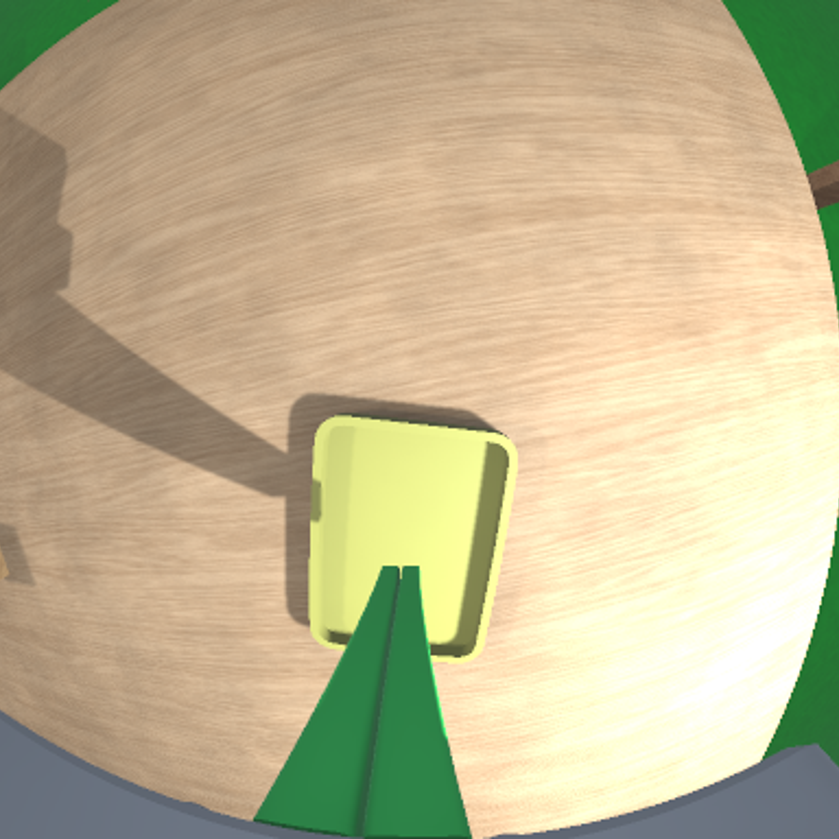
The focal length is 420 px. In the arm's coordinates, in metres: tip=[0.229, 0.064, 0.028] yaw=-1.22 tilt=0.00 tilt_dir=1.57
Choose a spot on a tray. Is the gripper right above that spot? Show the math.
Tray: at (409, 523)
Going straight down, the gripper lands at: (407, 536)
Gap right in the picture ~ 0.001 m
Gap up in the picture ~ 0.006 m
Picture right, in the arm's axes = (cos(yaw), sin(yaw)) = (cos(-1.22), sin(-1.22)) = (0.344, -0.939)
Picture up, in the arm's axes = (-sin(yaw), cos(yaw)) = (0.939, 0.344)
Move = gap right * picture right + gap up * picture up = 0.001 * (0.344, -0.939) + 0.006 * (0.939, 0.344) = (0.006, 0.001) m
New position = tip + move = (0.229, 0.064) + (0.006, 0.001) = (0.235, 0.065) m
Distance to move = sqrt(0.006**2 + 0.001**2) = 0.006 m
Lined up (within 0.02 m)? 0.006 < 0.02, so yes
